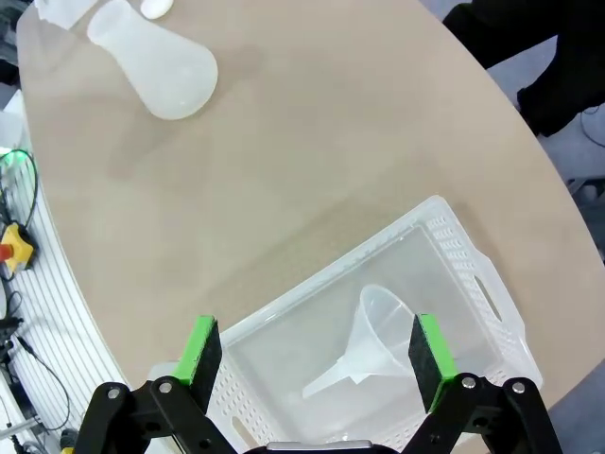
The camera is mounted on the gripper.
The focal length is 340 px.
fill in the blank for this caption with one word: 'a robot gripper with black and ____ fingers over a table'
green
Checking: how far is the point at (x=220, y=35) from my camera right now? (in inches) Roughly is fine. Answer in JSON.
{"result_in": 15}
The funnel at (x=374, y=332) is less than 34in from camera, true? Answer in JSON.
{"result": true}
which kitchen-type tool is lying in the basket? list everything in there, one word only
funnel
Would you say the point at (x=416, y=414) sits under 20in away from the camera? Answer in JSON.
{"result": true}
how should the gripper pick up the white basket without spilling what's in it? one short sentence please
grip it firmly by the rim and keep it level while lifting.
